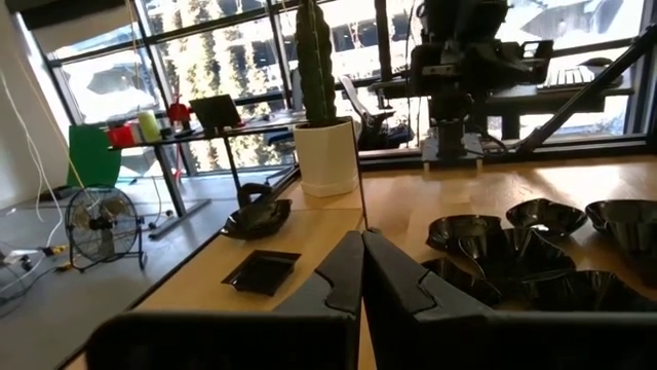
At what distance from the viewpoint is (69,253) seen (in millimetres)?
2310

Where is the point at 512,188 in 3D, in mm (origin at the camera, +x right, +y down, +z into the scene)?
(315, 1, 574)

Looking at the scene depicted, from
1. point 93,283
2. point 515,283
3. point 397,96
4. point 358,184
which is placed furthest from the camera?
point 93,283

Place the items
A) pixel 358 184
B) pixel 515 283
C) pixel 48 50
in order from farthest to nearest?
pixel 48 50
pixel 358 184
pixel 515 283

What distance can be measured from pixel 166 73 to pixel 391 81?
9.951 feet

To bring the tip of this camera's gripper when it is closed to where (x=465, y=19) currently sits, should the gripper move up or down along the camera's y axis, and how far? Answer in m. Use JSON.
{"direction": "up", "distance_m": 0.244}

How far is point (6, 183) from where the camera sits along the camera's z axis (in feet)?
10.17

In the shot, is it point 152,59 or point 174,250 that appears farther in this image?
point 152,59

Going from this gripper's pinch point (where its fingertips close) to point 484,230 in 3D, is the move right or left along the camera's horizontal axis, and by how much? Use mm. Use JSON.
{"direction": "right", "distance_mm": 181}

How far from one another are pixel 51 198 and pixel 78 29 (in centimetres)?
166.3

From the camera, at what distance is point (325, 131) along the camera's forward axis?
603 mm

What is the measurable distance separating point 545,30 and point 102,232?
11.655 ft

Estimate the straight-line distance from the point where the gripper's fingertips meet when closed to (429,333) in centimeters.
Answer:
5.9

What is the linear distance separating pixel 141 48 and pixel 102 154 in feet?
4.24

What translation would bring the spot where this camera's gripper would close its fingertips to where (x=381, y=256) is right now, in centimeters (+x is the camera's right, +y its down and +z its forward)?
(0.2, -0.2, -2.7)

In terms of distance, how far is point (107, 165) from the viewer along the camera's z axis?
2638 millimetres

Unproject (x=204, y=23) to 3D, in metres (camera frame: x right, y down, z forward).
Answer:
(-1.219, -1.584, 3.172)

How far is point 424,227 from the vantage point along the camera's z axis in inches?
19.51

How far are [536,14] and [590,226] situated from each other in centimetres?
293.5

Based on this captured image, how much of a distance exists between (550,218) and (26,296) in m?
2.59

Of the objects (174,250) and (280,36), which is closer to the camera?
(174,250)

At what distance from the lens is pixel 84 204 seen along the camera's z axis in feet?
6.90

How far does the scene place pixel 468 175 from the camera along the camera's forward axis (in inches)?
26.13

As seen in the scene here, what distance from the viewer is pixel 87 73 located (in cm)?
344.8

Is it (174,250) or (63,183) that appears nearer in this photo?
(174,250)

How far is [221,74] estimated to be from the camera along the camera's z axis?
333.1 centimetres

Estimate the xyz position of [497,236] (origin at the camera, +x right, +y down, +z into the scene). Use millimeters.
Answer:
(203, 60, 404)
